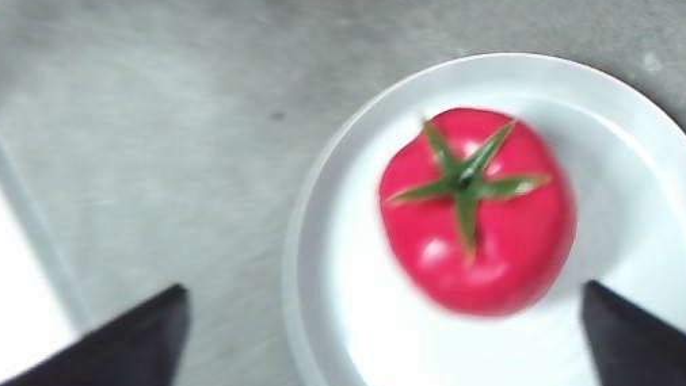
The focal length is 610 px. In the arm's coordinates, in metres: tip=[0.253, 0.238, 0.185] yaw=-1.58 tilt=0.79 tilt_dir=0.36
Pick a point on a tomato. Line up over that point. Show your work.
Tomato: at (477, 210)
Going straight down, the gripper lands at: (508, 346)
Gap right in the image ≈ 0.001 m
Gap up in the image ≈ 0.044 m
Image right, in the arm's axes = (cos(yaw), sin(yaw)) = (cos(-1.58), sin(-1.58)) = (-0.009, -1.000)
Image up, in the arm's axes = (-sin(yaw), cos(yaw)) = (1.000, -0.009)
Move = gap right × image right + gap up × image up = 0.001 × (-0.009, -1.000) + 0.044 × (1.000, -0.009) = (0.044, -0.001) m
Target = tip + move = (0.253, 0.238) + (0.044, -0.001) = (0.297, 0.237) m
Distance to move = √(0.044² + (-0.001)²) = 0.044 m
Lined up to begin with (within 0.02 m)? 0.044 ≥ 0.02, so no
